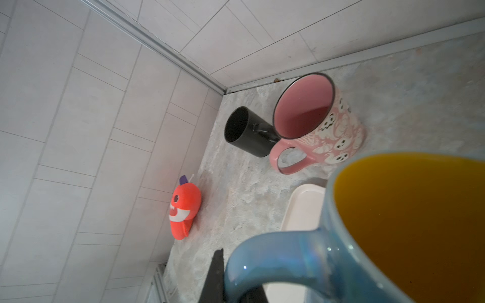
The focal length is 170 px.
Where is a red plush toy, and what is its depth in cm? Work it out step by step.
Position in the image: (186, 198)
Endpoints: (172, 234), (193, 183)
Span in the image = √((193 − 172)² + (234 − 183)²) = 55 px
Real span ≈ 17.0 cm
Depth = focal length × real span ÷ span in the image = 170 × 17.0 ÷ 55 = 52.5 cm
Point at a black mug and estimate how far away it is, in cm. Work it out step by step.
Position in the image: (250, 133)
Endpoints: (240, 148), (261, 118)
Span in the image = √((261 − 240)² + (148 − 118)²) = 37 px
Real span ≈ 7.6 cm
Depth = focal length × real span ÷ span in the image = 170 × 7.6 ÷ 37 = 34.9 cm
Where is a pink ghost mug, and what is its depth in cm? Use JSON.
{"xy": [314, 133], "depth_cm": 20.3}
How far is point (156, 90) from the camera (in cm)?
60.1
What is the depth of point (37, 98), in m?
0.46
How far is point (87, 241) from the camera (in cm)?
56.5
